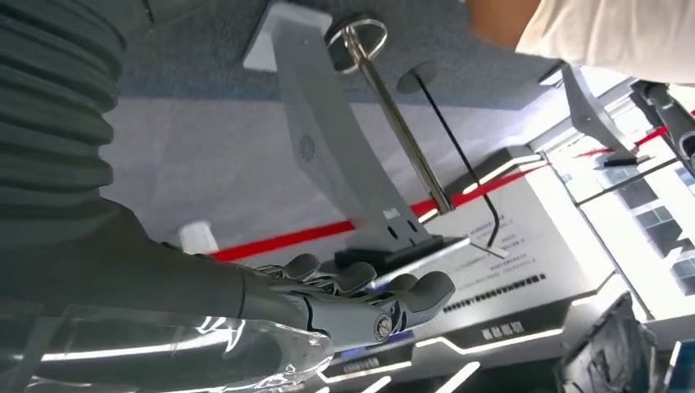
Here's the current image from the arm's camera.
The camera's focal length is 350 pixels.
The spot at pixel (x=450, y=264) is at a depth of 5896 mm.
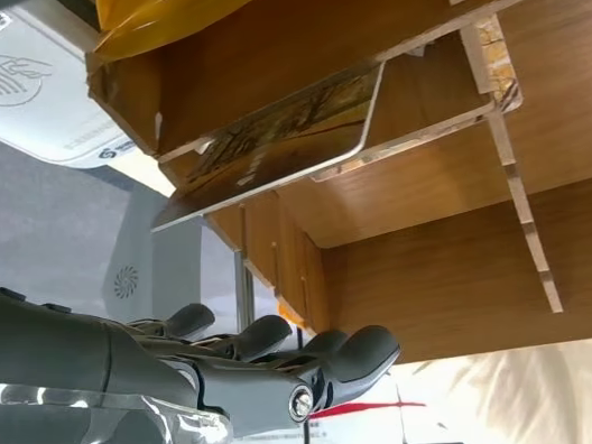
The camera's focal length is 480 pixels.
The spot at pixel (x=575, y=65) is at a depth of 174 mm.
